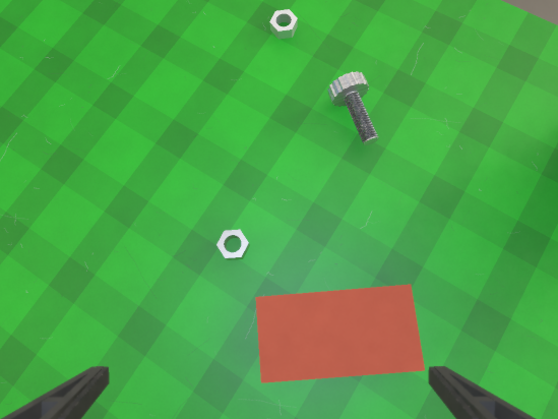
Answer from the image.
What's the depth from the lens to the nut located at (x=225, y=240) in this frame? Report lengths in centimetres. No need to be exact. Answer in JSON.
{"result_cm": 25}
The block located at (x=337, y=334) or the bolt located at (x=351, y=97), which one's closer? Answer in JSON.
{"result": "block"}
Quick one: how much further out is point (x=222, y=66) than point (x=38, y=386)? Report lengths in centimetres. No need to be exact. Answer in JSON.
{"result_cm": 5}
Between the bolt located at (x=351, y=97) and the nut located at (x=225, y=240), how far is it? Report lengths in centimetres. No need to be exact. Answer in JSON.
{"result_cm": 11}
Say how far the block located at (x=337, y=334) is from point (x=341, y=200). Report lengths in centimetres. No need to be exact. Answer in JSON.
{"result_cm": 8}
